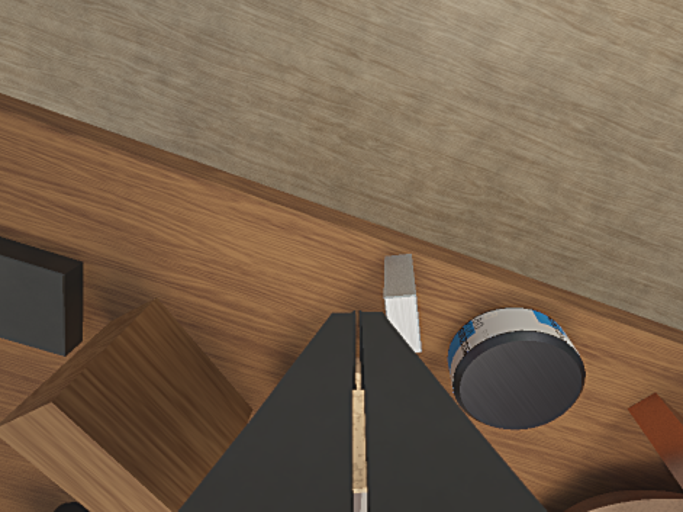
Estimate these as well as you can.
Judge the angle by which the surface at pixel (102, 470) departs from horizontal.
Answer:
0 degrees.
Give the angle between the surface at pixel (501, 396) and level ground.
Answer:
0 degrees.
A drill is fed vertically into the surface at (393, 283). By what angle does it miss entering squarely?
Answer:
90 degrees.
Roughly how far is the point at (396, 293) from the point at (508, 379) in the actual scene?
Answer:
10.4 centimeters.
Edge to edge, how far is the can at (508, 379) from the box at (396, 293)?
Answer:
3.6 centimeters.
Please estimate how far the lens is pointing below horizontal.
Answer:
63 degrees.
